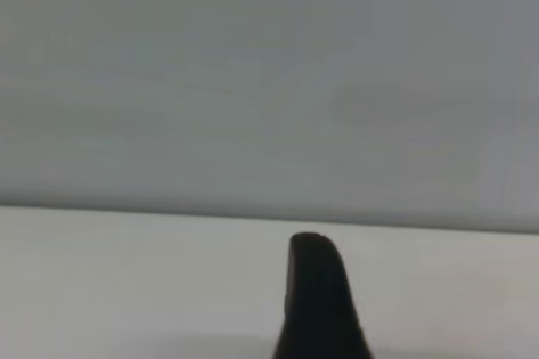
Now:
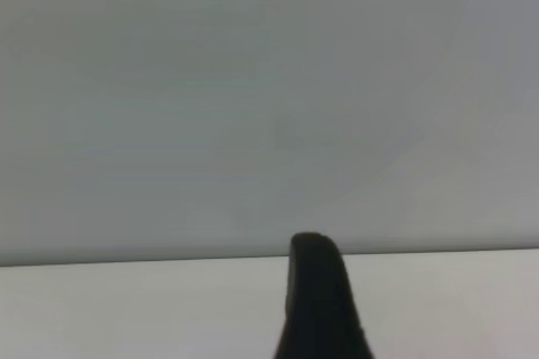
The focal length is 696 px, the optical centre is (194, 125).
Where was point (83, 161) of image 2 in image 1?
[180, 102]
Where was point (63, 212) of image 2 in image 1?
[154, 156]
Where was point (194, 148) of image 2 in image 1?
[300, 97]
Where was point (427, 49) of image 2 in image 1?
out of view
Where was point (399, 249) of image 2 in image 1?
[516, 225]
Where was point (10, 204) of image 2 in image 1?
[101, 143]
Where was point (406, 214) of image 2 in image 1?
[529, 188]
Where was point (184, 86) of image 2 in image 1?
[297, 25]
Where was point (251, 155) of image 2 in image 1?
[362, 109]
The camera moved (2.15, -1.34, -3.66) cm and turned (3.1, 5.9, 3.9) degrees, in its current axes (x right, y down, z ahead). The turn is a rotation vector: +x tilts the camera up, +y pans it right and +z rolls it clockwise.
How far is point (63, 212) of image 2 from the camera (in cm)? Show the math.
In image 1: (154, 156)
Lens distortion: small
Corrected for the turn = (154, 156) rotated by (-3.1, -5.9, -3.9) degrees = (85, 200)
Disparity in x = 85 - 63 = 22 px
Pixels from centre = 85 - 194 = -109 px
Depth = (focal length × move right - pixels from centre × move ahead) / disparity = (696 × 2.15 - (-109) × (-3.66)) / 22 = (1496.4 - 398.94) / 22 = 1097.46 / 22 = 49.9 cm
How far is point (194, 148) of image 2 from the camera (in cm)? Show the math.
In image 1: (300, 97)
Lens distortion: small
Corrected for the turn = (300, 97) rotated by (-3.1, -5.9, -3.9) degrees = (227, 130)
Disparity in x = 227 - 194 = 33 px
Pixels from centre = 227 - 194 = 33 px
Depth = (focal length × move right - pixels from centre × move ahead) / disparity = (696 × 2.15 - 33 × (-3.66)) / 33 = (1496.4 - (-120.78)) / 33 = 1617.18 / 33 = 49.0 cm
